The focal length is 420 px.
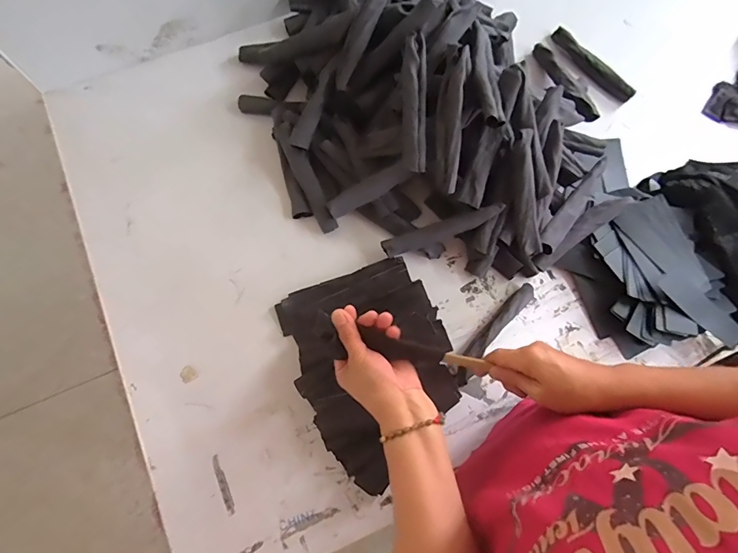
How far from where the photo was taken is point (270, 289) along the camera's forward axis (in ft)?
2.168

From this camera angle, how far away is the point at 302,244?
0.683 metres

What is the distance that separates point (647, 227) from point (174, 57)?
33.71 inches

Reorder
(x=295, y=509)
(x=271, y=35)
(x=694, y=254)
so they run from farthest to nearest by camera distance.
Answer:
(x=271, y=35) > (x=694, y=254) > (x=295, y=509)

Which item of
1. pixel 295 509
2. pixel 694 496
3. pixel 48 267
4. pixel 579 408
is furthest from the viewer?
pixel 48 267

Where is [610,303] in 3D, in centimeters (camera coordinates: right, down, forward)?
(37.0, 4.1, 64.8)

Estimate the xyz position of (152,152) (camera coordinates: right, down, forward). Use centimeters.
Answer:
(-36.9, -21.2, 72.1)

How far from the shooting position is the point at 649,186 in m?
0.724

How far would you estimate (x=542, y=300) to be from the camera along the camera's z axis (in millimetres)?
674

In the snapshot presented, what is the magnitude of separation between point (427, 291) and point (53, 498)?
1459 millimetres

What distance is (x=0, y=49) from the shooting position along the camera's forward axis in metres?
0.661

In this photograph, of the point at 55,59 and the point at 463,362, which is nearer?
the point at 463,362

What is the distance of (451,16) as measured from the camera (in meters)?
0.600

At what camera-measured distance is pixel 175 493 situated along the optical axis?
23.03 inches

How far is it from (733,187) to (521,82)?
38.8 cm

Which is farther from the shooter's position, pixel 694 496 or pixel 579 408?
pixel 579 408

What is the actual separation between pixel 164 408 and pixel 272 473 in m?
0.184

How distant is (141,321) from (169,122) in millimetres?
348

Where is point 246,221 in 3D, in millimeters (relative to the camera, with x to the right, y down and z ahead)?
(-201, -90, 694)

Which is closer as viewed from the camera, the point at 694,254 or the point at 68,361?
the point at 694,254

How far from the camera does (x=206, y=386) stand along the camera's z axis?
625 mm

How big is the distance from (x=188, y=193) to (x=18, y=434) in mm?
1254

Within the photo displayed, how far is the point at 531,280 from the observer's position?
0.688 meters
